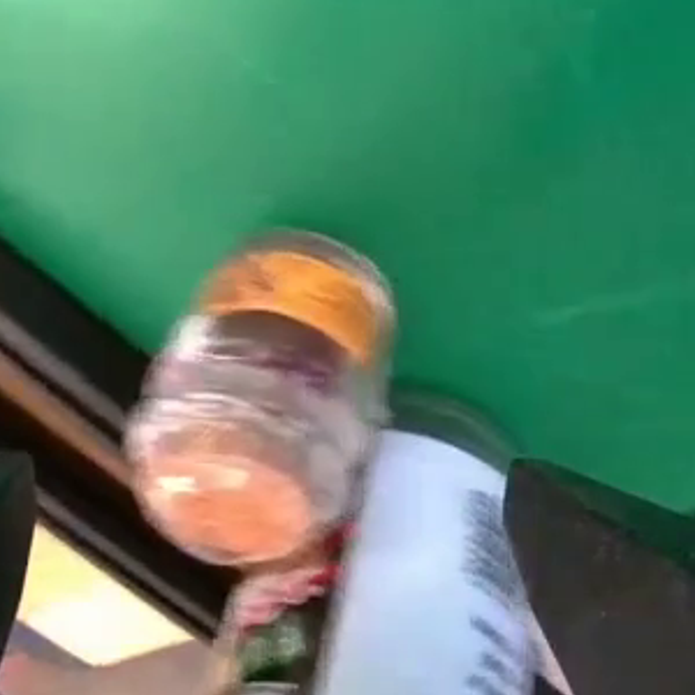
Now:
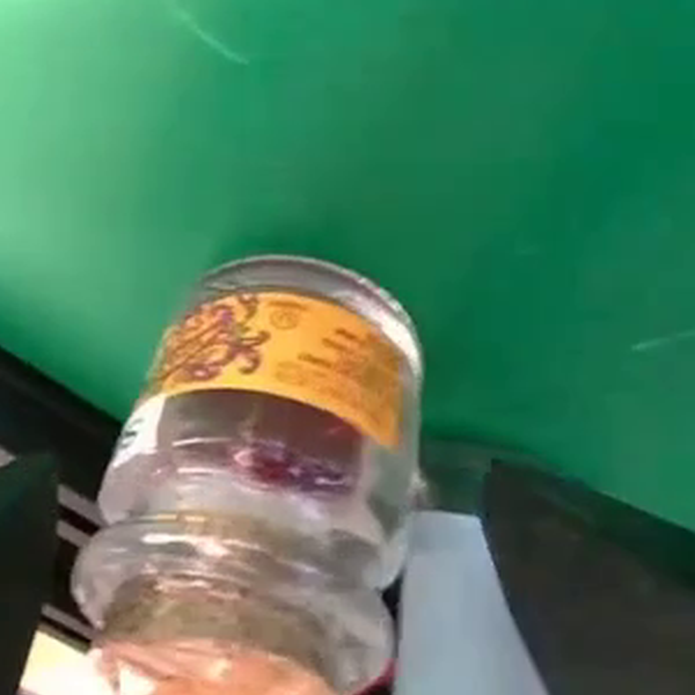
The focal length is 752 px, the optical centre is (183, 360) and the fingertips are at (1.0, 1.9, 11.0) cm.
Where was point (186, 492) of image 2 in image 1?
[220, 366]
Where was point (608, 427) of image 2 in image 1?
[527, 383]
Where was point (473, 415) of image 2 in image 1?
[431, 368]
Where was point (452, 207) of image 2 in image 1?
[417, 200]
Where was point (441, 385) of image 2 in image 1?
[411, 342]
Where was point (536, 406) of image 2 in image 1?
[476, 363]
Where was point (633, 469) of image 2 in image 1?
[548, 419]
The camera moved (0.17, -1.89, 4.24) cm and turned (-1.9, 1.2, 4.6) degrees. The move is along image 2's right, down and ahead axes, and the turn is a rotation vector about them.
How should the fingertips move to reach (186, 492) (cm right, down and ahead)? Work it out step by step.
In image 1: (220, 366)
Lens distortion: small
With the camera's turn undone = (220, 366) rotated by (1.9, -1.2, -4.6) degrees = (204, 339)
Parallax in y = 339 - 492 = -153 px
Pixels from centre = 339 - 360 = -21 px
Depth = (focal length * move down - pixels from centre * move ahead) / parallax = (752 * (-1.89) - (-21) * 4.24) / (-153) = (-1421.28 - (-89.04)) / (-153) = -1332.24 / (-153) = 8.7 cm
Right of the camera = (x - centre x) * depth / focal length = (186 - 183) * 8.7 / 752 = 0.0 cm
Down from the camera = (y - centre y) * depth / focal length = (492 - 360) * 8.7 / 752 = 1.5 cm
From the fingertips = (right, down, depth) - fingertips = (0.0, 1.5, 8.7) - (1.0, 1.9, 11.0) = (-1.0, -0.4, -2.3) cm
Between the fingers? maybe
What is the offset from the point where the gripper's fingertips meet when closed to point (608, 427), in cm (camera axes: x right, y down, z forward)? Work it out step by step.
In image 1: (527, 383)
Lens distortion: small
With the camera's turn undone = (527, 383) rotated by (1.9, -1.2, -4.6) degrees = (508, 331)
Parallax in x = 508 - 608 = -100 px
Pixels from centre = 508 - 183 = 325 px
Depth = (focal length * move right - pixels from centre * move ahead) / parallax = (752 * 0.17 - 325 * 4.24) / (-100) = (127.84 - 1378) / (-100) = -1250.16 / (-100) = 12.5 cm
Right of the camera = (x - centre x) * depth / focal length = (608 - 183) * 12.5 / 752 = 7.1 cm
Down from the camera = (y - centre y) * depth / focal length = (427 - 360) * 12.5 / 752 = 1.1 cm
From the fingertips = (right, down, depth) - fingertips = (7.1, 1.1, 12.5) - (1.0, 1.9, 11.0) = (6.1, -0.8, 1.5) cm
Between the fingers? no
